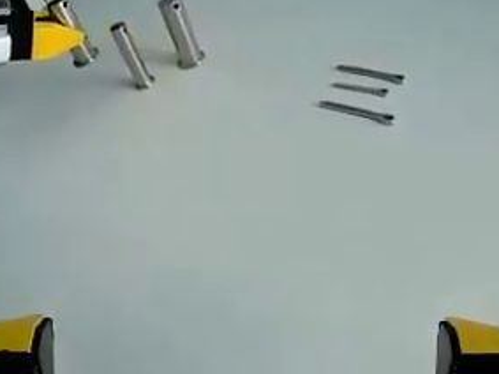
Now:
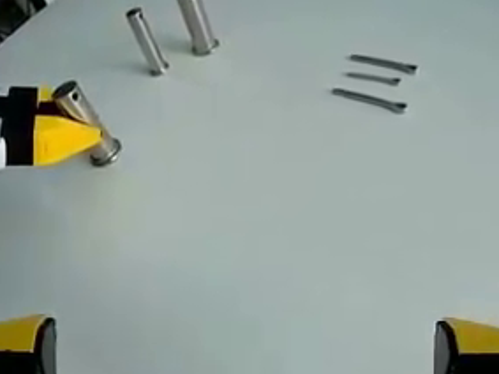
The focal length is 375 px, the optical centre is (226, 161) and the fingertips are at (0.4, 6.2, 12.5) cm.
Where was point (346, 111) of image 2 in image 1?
[334, 122]
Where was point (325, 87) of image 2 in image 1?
[312, 99]
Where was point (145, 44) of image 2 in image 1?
[130, 58]
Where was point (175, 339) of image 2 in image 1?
[167, 349]
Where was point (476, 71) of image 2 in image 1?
[466, 77]
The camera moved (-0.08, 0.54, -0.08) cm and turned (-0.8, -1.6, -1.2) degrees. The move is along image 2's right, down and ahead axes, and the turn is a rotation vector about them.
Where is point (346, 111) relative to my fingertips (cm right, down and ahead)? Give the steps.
Same point in image 1: (334, 122)
Lens distortion: small
Without the rotation = (334, 122) rotated by (0.8, 1.6, 1.2) degrees = (346, 119)
Disparity in y = 119 - 111 = 8 px, too small to triangulate
Depth: about 23.7 cm
Right of the camera: about 7.9 cm
Down from the camera: about -3.3 cm
Offset = (right, down, depth) - fingertips = (7.9, -3.3, 23.7) - (0.4, 6.2, 12.5) = (7.5, -9.5, 11.2) cm
Would closing now pinch that exact spot? no
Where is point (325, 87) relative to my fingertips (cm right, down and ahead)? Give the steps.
Same point in image 1: (312, 99)
Lens distortion: small
Without the rotation = (312, 99) rotated by (0.8, 1.6, 1.2) degrees = (325, 95)
Disparity in y = 95 - 87 = 8 px, too small to triangulate
Depth: about 25.8 cm
Right of the camera: about 7.1 cm
Down from the camera: about -5.3 cm
Offset = (right, down, depth) - fingertips = (7.1, -5.3, 25.8) - (0.4, 6.2, 12.5) = (6.7, -11.5, 13.3) cm
Would closing now pinch that exact spot? no
